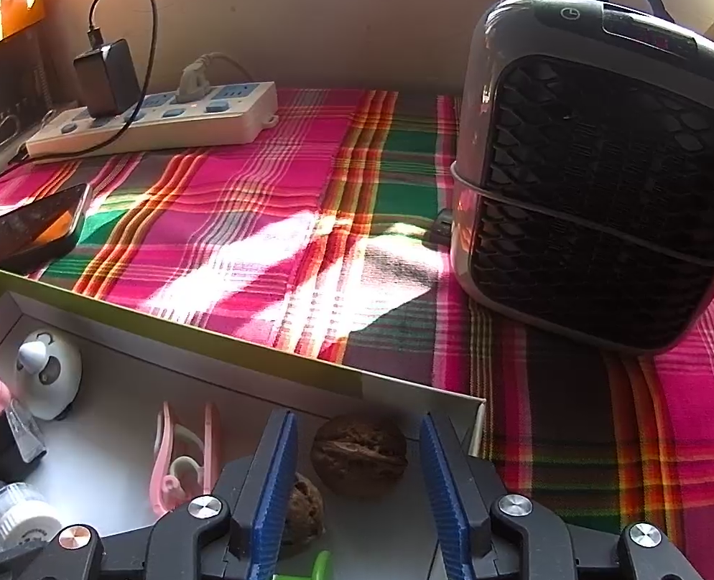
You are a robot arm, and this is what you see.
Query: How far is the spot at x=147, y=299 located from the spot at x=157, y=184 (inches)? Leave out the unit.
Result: 5
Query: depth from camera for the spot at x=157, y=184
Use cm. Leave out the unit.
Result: 28
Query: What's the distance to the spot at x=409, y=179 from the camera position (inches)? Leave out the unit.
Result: 11
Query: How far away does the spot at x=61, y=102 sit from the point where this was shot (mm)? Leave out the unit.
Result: 473
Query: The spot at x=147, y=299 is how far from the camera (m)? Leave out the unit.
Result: 0.20
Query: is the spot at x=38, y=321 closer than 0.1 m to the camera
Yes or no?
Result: No
